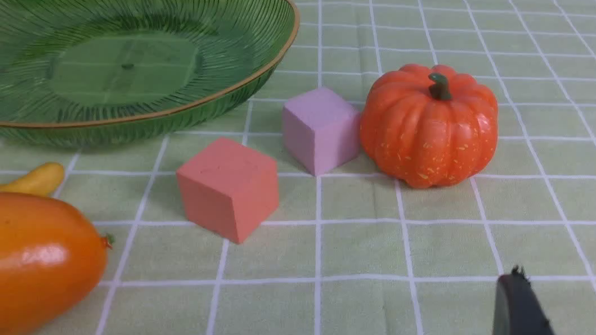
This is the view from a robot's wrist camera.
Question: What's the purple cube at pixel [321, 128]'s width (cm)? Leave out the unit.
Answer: 5.2

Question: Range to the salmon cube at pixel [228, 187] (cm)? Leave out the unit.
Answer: 25.0

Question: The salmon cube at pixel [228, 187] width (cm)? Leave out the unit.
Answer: 5.4

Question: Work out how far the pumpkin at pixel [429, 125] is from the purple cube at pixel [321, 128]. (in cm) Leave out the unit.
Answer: 6.1

